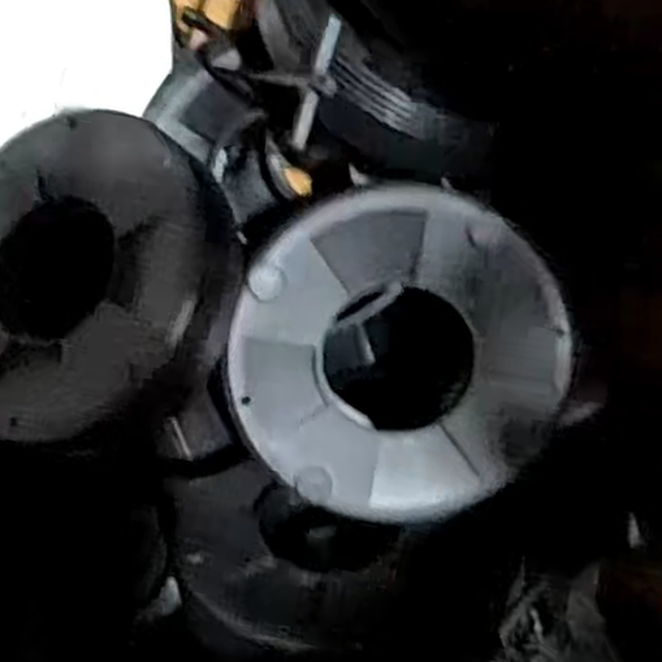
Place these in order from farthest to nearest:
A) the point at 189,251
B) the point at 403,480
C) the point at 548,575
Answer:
1. the point at 548,575
2. the point at 403,480
3. the point at 189,251

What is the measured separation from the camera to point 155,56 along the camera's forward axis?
19.50 inches

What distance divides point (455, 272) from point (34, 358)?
18.6 centimetres

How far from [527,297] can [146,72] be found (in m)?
0.231

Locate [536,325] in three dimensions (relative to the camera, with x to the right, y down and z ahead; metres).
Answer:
(0.086, -0.003, 0.428)

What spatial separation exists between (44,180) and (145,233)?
0.207 ft

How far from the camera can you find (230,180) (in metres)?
0.531

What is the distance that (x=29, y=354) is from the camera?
0.399 m

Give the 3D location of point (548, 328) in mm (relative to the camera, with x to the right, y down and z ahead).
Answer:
(91, -2, 429)

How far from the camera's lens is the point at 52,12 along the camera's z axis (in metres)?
0.467

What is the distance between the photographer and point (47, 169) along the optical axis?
0.418 metres

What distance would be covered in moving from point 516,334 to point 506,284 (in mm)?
23

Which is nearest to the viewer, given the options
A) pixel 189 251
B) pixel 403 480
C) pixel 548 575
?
pixel 189 251

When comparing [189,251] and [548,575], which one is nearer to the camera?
[189,251]

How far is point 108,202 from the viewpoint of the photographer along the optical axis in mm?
402

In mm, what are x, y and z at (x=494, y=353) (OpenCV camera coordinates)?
(69, 9, 431)

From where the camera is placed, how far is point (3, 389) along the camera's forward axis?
396mm

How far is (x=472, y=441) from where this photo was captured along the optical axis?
44.1 centimetres

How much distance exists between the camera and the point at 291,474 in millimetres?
433

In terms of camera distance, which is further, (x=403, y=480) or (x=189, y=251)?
(x=403, y=480)

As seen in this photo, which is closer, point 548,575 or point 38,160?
point 38,160

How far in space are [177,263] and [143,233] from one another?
2.1cm

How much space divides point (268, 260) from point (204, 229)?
34 mm
